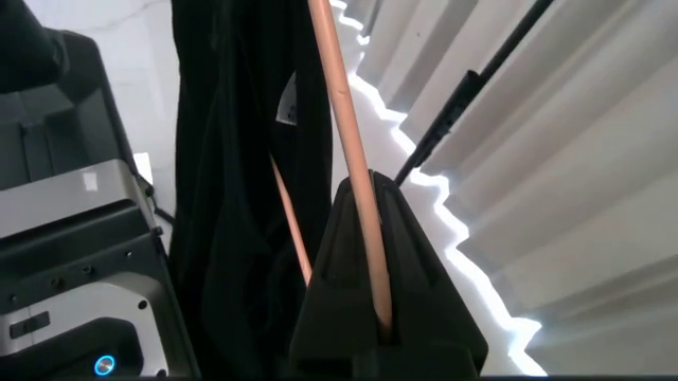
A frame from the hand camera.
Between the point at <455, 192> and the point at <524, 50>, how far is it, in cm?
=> I'd say 53.9 cm.
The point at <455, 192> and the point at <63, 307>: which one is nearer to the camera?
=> The point at <63, 307> sits closer.
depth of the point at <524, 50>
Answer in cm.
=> The camera is 98.2 cm from the point at <524, 50>.
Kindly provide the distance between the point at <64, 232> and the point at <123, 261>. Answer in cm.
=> Around 5.7 cm, point to point.
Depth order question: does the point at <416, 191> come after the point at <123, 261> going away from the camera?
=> Yes.
